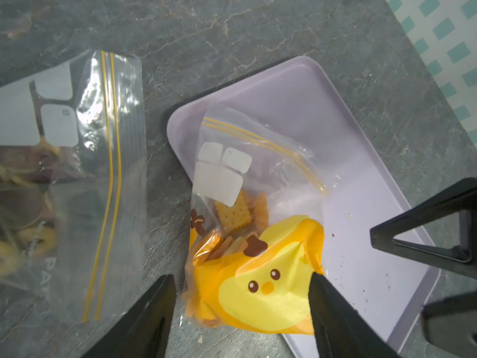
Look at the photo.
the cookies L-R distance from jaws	Left: 8 mm
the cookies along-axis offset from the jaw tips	89 mm
